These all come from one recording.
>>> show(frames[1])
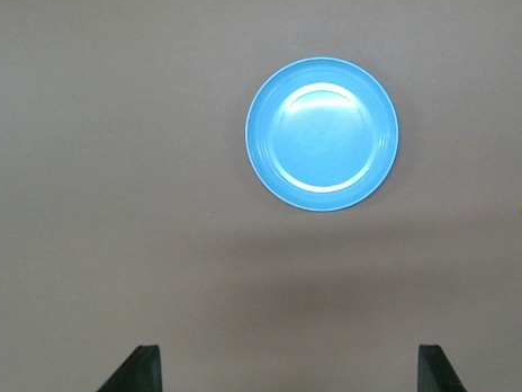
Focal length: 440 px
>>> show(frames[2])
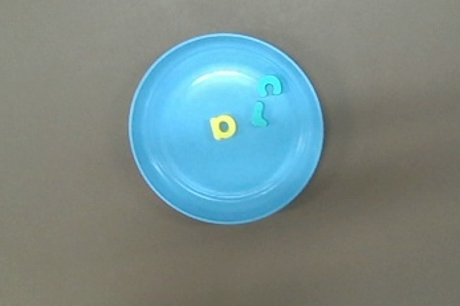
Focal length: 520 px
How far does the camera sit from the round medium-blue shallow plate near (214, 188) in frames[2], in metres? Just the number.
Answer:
0.552
